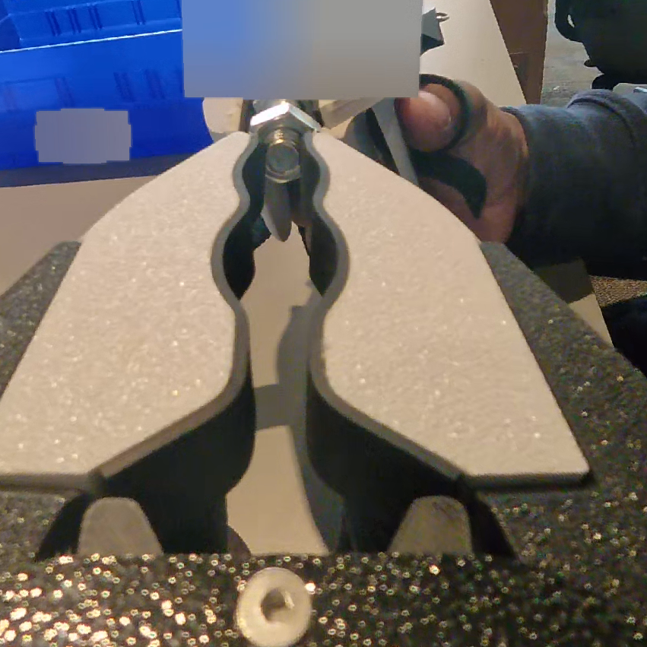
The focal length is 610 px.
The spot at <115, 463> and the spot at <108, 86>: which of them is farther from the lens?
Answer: The spot at <108, 86>
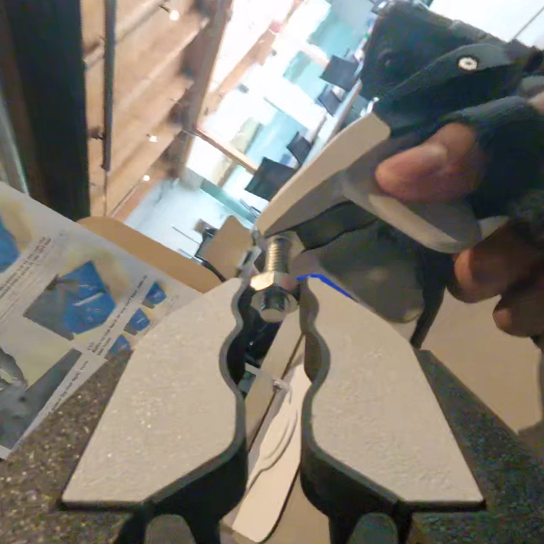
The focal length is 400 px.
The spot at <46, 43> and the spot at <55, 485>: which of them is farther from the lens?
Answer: The spot at <46, 43>
